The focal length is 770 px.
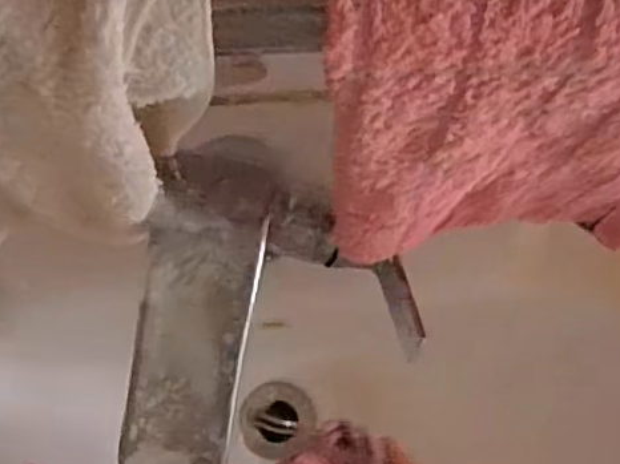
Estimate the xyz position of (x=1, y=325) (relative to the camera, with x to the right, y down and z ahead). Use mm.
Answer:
(-199, 64, 512)

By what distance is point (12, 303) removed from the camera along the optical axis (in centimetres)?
51.1

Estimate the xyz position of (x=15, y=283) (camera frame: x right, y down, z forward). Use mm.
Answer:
(-188, 36, 509)

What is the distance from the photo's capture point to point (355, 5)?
0.198 metres

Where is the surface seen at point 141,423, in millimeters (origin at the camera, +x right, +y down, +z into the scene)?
(-59, 69, 270)

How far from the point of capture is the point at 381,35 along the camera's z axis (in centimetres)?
20.1

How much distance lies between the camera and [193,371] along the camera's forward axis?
273 mm

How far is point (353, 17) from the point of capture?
19.9 centimetres

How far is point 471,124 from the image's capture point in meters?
0.243

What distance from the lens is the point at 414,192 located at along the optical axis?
0.297 meters

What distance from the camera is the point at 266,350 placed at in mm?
601

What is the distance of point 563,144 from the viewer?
281 millimetres
